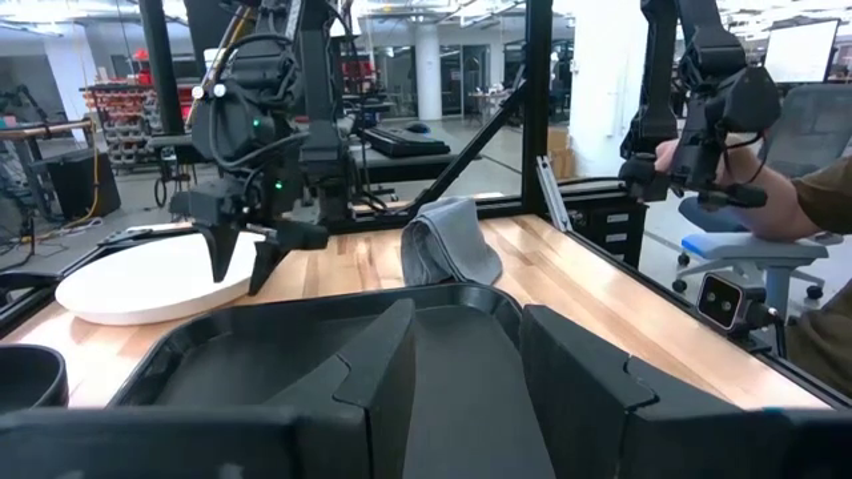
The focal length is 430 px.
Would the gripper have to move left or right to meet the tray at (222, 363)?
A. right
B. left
B.

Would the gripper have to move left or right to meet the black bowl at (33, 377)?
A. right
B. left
B.

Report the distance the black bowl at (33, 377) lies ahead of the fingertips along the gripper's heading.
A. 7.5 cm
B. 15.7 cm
B.

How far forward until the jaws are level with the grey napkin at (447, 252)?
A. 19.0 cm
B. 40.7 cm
B.

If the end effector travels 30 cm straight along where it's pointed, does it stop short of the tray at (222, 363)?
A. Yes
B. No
B.

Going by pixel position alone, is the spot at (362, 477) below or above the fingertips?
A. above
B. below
B.

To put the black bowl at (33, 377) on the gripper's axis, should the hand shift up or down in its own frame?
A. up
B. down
B.

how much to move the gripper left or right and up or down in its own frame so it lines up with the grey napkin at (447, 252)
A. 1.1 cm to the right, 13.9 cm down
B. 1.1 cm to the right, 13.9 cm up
A.

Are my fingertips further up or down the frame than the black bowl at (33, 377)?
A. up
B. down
A.

